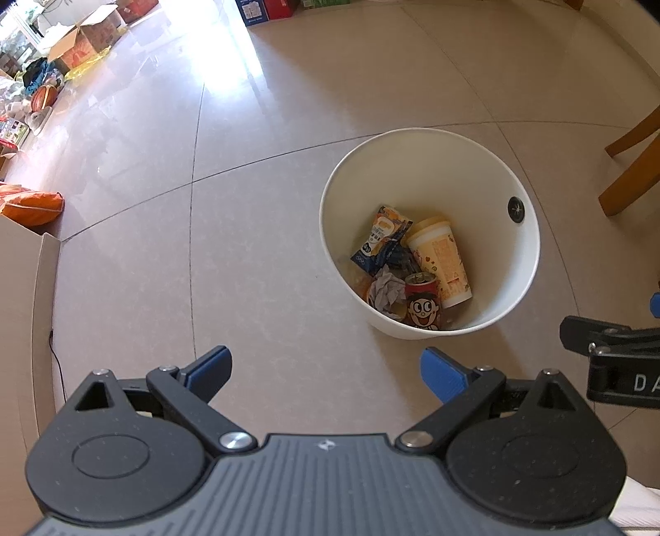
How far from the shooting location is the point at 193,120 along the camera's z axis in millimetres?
744

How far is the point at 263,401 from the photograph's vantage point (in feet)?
1.667

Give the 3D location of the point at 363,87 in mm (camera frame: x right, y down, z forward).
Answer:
(93, -500, 690)

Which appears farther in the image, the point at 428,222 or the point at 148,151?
the point at 148,151

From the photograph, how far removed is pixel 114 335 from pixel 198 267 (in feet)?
0.916

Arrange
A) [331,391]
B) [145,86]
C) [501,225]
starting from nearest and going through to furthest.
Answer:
[501,225] < [331,391] < [145,86]

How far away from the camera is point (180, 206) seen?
2.147 ft

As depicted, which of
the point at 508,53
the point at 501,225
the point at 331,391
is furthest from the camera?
the point at 508,53

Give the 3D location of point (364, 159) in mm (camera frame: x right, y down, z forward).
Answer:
(42, -138, 337)

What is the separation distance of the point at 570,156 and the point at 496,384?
32.32 inches

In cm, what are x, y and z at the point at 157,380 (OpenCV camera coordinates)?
(-5.5, 3.3, 8.4)

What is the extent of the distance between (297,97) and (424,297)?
2.052 ft

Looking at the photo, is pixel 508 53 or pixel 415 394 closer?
pixel 415 394

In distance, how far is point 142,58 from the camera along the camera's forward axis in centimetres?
98.4

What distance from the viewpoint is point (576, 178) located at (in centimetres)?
54.1

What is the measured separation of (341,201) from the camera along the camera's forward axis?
355 mm

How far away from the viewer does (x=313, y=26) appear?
0.825m

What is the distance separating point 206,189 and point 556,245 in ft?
2.581

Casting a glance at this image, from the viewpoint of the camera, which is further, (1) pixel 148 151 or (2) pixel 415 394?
(1) pixel 148 151

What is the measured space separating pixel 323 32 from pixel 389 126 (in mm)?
542

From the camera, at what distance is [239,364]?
0.533 meters

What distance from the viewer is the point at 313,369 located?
0.514 metres

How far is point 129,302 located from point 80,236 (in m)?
0.348
